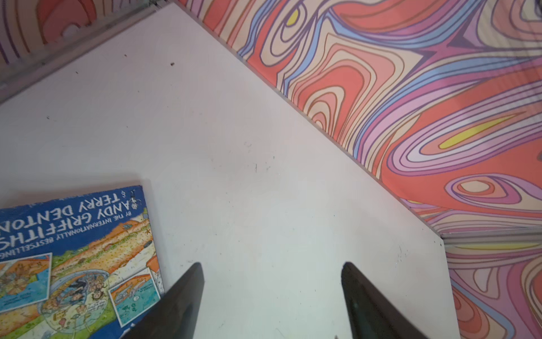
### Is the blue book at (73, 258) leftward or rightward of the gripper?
Left

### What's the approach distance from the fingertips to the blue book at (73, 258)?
~0.067 m

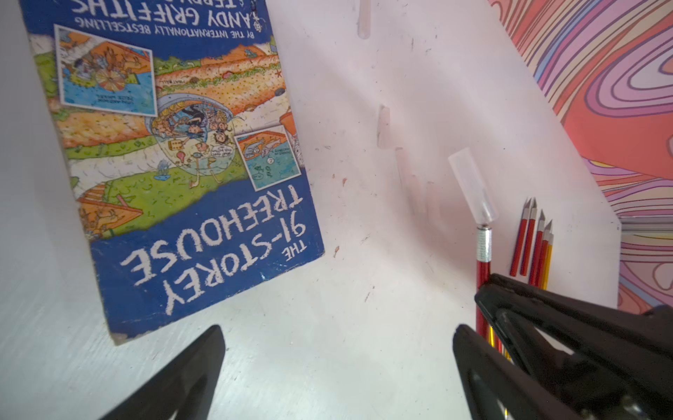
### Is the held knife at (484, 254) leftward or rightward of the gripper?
Right

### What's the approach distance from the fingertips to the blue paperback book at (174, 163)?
~0.072 m

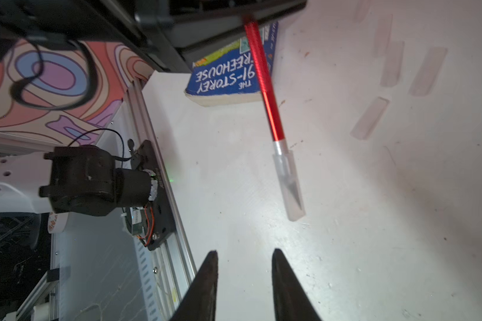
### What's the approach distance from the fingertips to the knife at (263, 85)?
~0.055 m

